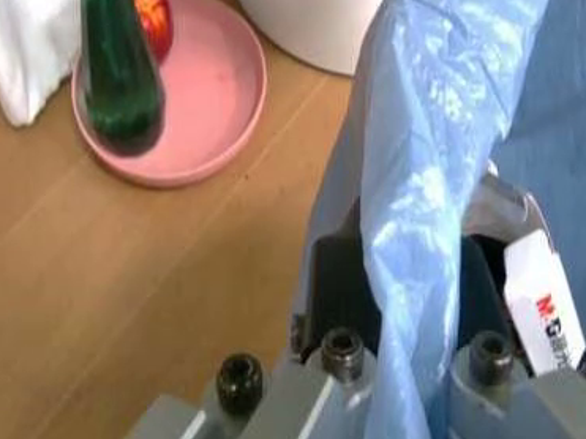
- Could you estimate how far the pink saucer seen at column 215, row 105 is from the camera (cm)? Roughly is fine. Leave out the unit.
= 59
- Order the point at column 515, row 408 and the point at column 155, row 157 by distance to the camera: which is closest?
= point at column 515, row 408
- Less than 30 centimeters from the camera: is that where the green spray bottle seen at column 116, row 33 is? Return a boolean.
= false
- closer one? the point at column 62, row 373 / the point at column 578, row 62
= point at column 578, row 62
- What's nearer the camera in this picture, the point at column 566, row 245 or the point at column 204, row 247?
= point at column 566, row 245
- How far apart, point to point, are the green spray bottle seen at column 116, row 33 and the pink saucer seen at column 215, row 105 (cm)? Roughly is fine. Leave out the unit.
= 13
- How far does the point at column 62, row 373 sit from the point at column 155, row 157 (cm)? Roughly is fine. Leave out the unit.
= 18
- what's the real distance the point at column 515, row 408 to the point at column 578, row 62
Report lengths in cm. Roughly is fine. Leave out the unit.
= 13
